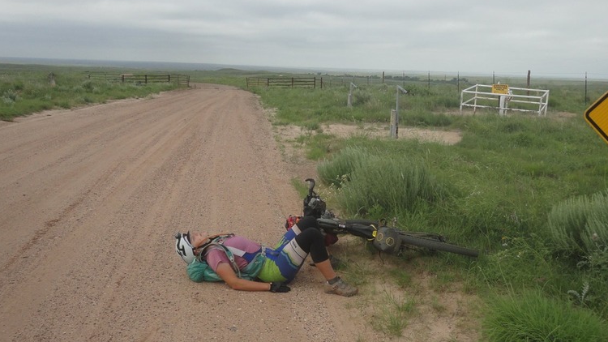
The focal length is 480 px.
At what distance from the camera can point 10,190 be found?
24.4 ft

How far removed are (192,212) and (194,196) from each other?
2.62ft

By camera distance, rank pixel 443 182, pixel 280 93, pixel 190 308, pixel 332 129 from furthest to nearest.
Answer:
pixel 280 93 → pixel 332 129 → pixel 443 182 → pixel 190 308

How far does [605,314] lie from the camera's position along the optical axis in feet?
11.2

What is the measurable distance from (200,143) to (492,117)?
9.48 meters

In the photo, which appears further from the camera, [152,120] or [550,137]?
[152,120]

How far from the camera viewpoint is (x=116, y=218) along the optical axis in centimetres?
629

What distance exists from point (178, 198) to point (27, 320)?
3355mm

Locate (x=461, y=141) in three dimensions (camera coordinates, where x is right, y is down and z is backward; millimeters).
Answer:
(3712, -697, -11156)

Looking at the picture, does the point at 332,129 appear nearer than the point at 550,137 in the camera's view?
No

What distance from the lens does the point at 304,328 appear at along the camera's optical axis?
3.79 meters

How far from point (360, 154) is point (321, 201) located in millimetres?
2982

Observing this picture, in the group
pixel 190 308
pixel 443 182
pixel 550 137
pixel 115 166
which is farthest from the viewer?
pixel 550 137

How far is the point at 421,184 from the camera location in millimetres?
5897

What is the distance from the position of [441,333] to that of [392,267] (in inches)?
45.2

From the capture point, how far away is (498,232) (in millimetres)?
4918

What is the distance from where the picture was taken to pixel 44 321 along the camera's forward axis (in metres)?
3.89

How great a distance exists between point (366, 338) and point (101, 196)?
5004 mm

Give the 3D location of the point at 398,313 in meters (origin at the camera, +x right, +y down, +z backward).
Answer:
(0.76, 1.14, -3.89)

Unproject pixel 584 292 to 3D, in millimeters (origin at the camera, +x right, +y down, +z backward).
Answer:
(2057, 887, -3468)

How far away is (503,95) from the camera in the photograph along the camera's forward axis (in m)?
16.2

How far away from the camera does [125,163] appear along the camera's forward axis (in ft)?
31.0

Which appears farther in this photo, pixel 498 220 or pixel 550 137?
pixel 550 137
